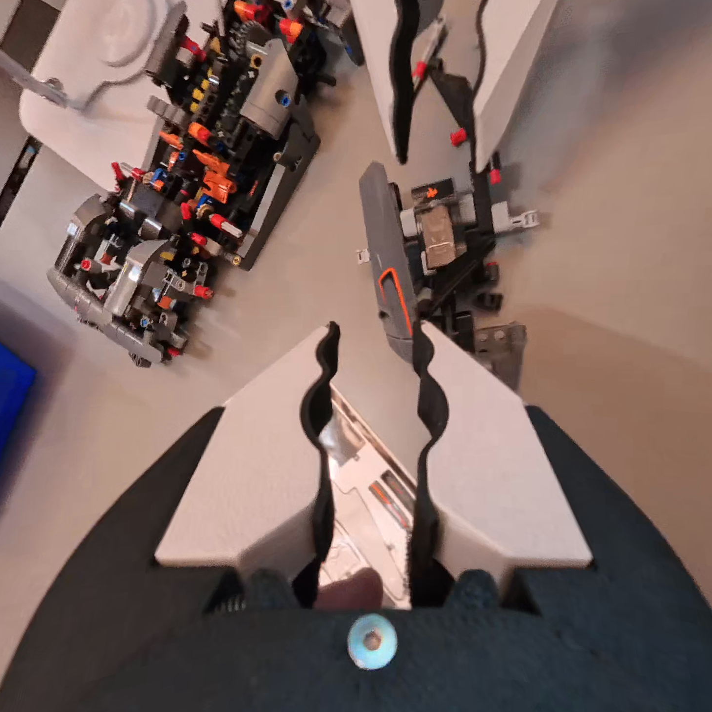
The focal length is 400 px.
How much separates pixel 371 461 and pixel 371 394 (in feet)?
0.135

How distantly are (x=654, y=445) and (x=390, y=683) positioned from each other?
209 millimetres

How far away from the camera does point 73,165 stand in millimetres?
345

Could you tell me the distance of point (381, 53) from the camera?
0.154m

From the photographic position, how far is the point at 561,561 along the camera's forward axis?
0.059 m

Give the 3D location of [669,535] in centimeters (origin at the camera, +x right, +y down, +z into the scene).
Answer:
(15.6, 9.0, 18.6)

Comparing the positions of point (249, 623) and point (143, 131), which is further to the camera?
point (143, 131)

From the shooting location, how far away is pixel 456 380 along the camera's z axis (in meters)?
0.101

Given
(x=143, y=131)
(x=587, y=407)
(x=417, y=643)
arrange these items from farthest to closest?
1. (x=143, y=131)
2. (x=587, y=407)
3. (x=417, y=643)

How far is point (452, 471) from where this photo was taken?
7.5cm

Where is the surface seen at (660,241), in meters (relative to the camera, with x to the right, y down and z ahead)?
(0.158, -0.058, 0.199)

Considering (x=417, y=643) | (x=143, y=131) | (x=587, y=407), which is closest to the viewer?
(x=417, y=643)

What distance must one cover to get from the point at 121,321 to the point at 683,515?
1.195 ft

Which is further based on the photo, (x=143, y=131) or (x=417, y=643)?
(x=143, y=131)

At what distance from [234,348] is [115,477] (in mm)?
141

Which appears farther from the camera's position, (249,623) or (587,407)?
(587,407)

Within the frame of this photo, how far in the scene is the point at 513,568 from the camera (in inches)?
2.34

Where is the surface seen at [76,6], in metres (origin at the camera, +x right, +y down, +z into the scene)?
(-0.235, -0.294, 0.357)

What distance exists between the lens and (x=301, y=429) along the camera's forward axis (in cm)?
8.7

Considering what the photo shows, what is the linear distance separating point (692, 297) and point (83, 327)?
414 mm

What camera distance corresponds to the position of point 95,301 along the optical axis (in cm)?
25.4

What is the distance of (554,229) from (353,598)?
24.3cm

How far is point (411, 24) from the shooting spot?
0.494 feet
